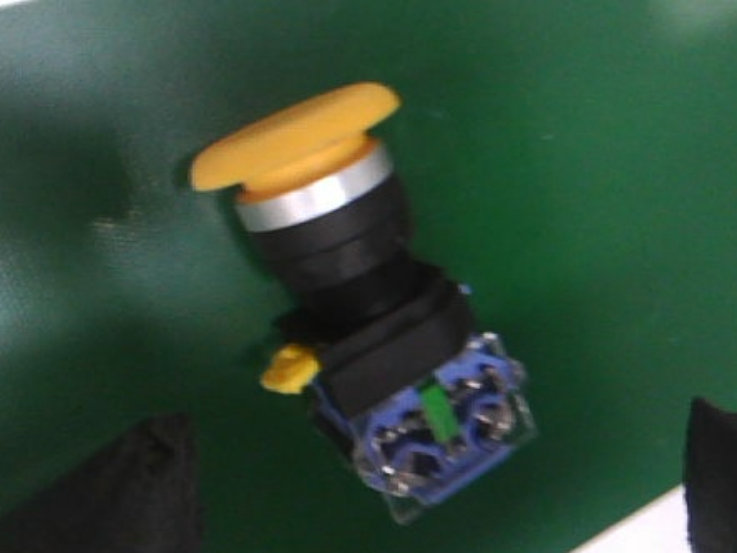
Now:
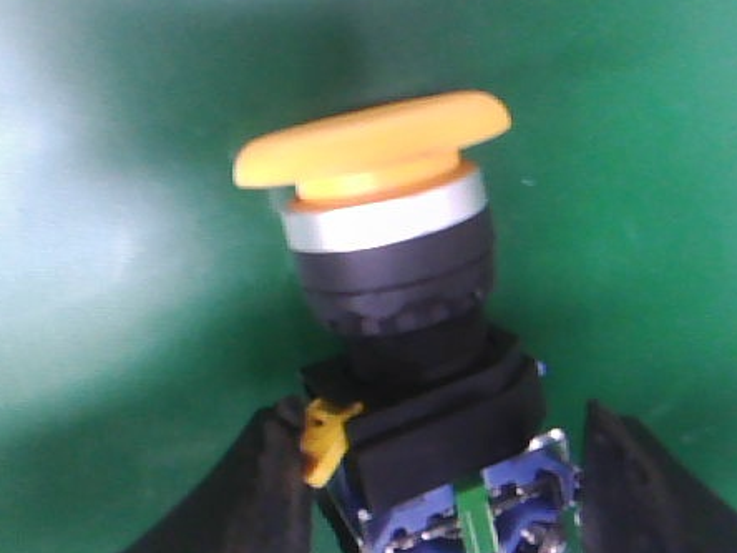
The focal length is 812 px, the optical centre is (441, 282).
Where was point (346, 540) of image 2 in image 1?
on the gripper
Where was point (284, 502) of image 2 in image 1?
on the gripper
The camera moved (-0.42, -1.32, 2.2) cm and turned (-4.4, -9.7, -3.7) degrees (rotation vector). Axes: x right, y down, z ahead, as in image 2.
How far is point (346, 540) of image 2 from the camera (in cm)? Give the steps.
Same point in image 1: it moves with the camera, so can't triangulate
Depth by eye ≈ 12.8 cm
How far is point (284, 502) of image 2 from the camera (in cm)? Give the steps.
Same point in image 1: it moves with the camera, so can't triangulate
Depth by eye ≈ 10.5 cm
